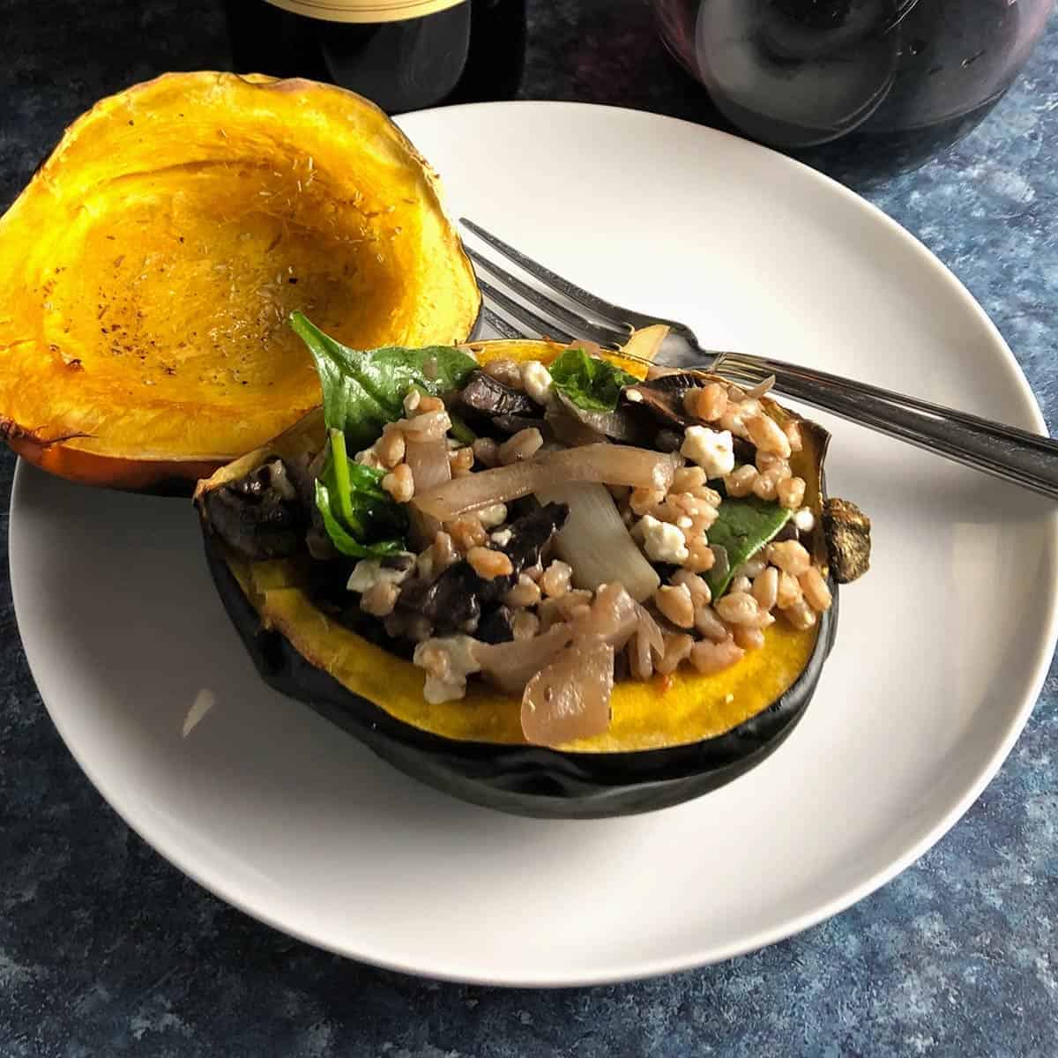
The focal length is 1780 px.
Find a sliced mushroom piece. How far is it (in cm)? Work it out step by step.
Pixel: (258, 513)
Endpoints: (206, 492), (303, 532)
Size in pixels = √((303 − 206)² + (532 − 492)²) = 105 px
Physical size ≈ 2.4 cm
Depth = focal length × physical size ÷ size in pixels = 1780 × 2.4 ÷ 105 = 40.7 cm
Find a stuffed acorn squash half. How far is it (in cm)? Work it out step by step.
Pixel: (540, 568)
Endpoints: (201, 515), (836, 610)
Size in pixels = √((836 − 201)² + (610 − 515)²) = 642 px
Physical size ≈ 14.2 cm
Depth = focal length × physical size ÷ size in pixels = 1780 × 14.2 ÷ 642 = 39.4 cm
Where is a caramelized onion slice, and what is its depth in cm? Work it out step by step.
Pixel: (549, 474)
Endpoints: (413, 502), (676, 459)
Size in pixels = √((676 − 413)² + (502 − 459)²) = 266 px
Physical size ≈ 5.9 cm
Depth = focal length × physical size ÷ size in pixels = 1780 × 5.9 ÷ 266 = 39.5 cm
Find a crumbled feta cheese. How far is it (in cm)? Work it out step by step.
Pixel: (445, 666)
Endpoints: (435, 704), (455, 636)
Size in pixels = √((455 − 435)² + (704 − 636)²) = 71 px
Physical size ≈ 1.5 cm
Depth = focal length × physical size ÷ size in pixels = 1780 × 1.5 ÷ 71 = 37.6 cm
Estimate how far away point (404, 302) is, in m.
0.457
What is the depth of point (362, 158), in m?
0.470
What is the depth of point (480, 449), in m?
0.406
